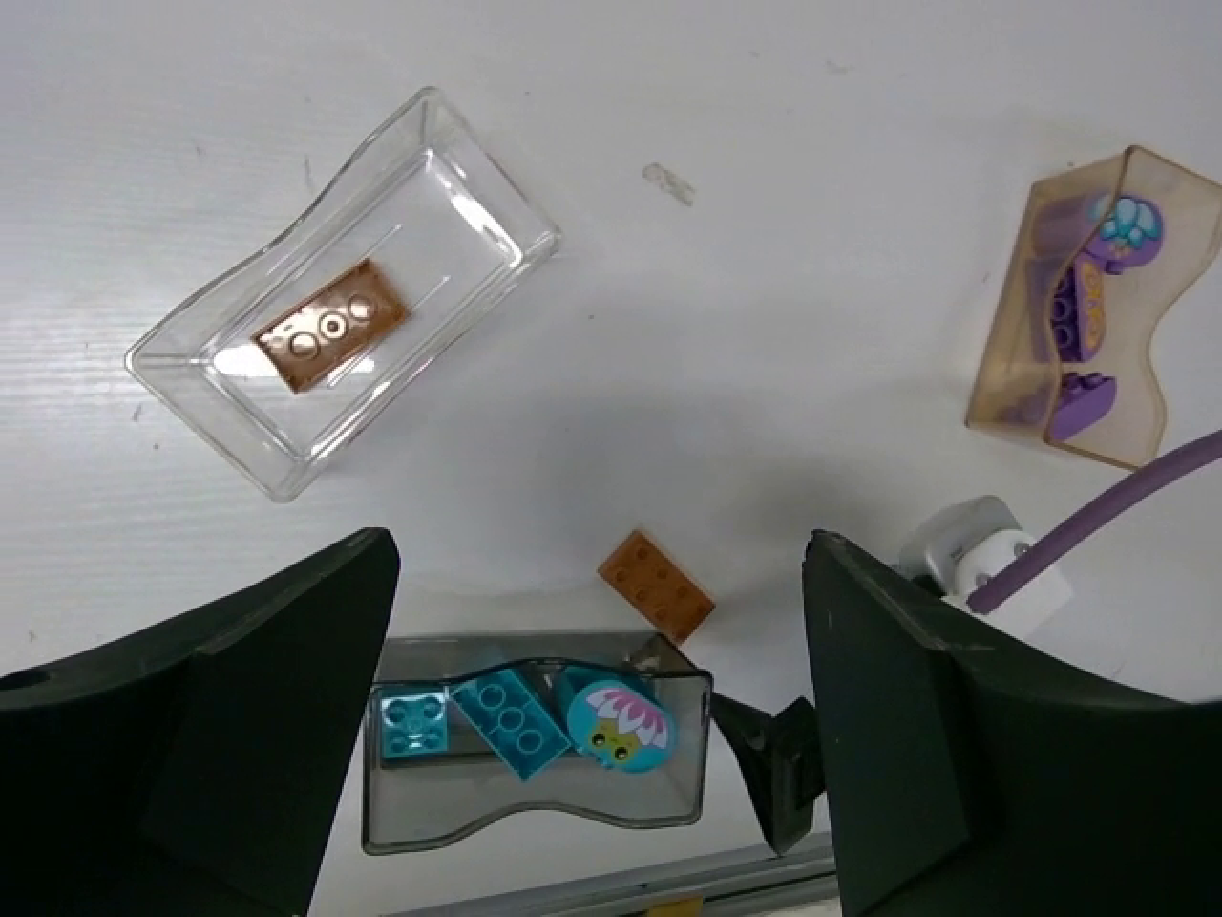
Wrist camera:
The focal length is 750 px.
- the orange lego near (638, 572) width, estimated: 3.1cm.
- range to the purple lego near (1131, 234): 42.5cm.
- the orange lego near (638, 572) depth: 40.0cm.
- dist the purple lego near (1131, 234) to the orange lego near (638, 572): 34.2cm.
